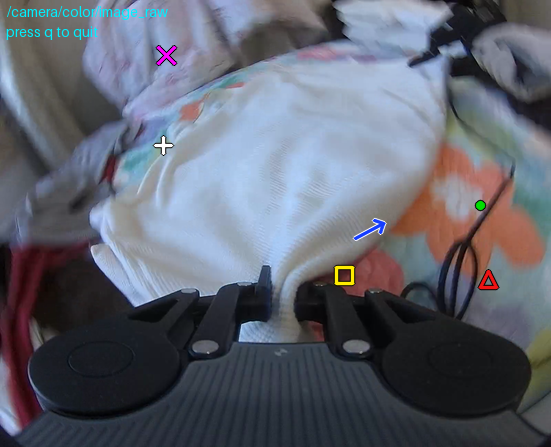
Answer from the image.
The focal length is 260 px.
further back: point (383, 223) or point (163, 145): point (163, 145)
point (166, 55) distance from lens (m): 0.608
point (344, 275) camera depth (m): 0.171
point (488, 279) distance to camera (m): 0.140
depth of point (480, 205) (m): 0.182
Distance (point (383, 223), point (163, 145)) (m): 0.414
